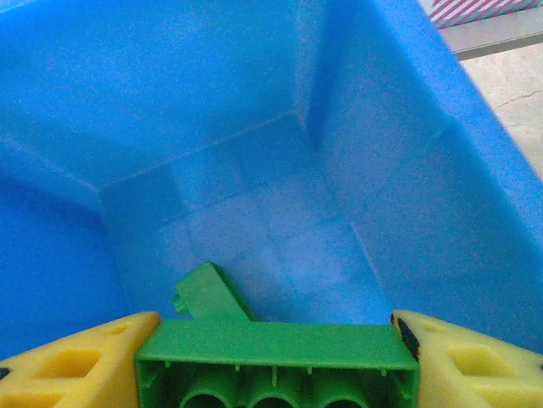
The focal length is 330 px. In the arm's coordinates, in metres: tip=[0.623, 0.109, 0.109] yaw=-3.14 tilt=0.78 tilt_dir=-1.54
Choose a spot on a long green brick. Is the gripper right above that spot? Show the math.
Long green brick: pixel (276, 357)
Spot straight below the gripper: (272, 331)
Gap right in the picture ≈ 0.001 m
Gap up in the picture ≈ -0.005 m
Picture right, in the arm's axes = (cos(yaw), sin(yaw)) = (cos(-3.14), sin(-3.14)) = (-1.000, -0.002)
Picture up, in the arm's axes = (-sin(yaw), cos(yaw)) = (0.002, -1.000)
Move = gap right × picture right + gap up × picture up = 0.001 × (-1.000, -0.002) + (-0.005) × (0.002, -1.000) = (-0.001, 0.005) m
Goal = tip + move = (0.623, 0.109) + (-0.001, 0.005) = (0.622, 0.114) m
Distance to move = √((-0.001)² + 0.005²) = 0.005 m
Lined up (within 0.02 m)? 0.005 < 0.02, so yes
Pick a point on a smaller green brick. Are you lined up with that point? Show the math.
Smaller green brick: pixel (208, 293)
Spot straight below the gripper: (272, 331)
Gap right in the picture ≈ -0.030 m
Gap up in the picture ≈ 0.014 m
Picture right, in the arm's axes = (cos(yaw), sin(yaw)) = (cos(-3.14), sin(-3.14)) = (-1.000, -0.002)
Picture up, in the arm's axes = (-sin(yaw), cos(yaw)) = (0.002, -1.000)
Move = gap right × picture right + gap up × picture up = -0.030 × (-1.000, -0.002) + 0.014 × (0.002, -1.000) = (0.030, -0.014) m
Goal = tip + move = (0.623, 0.109) + (0.030, -0.014) = (0.653, 0.095) m
Distance to move = √(0.030² + (-0.014)²) = 0.033 m
Lined up (within 0.02 m)? 0.033 ≥ 0.02, so no
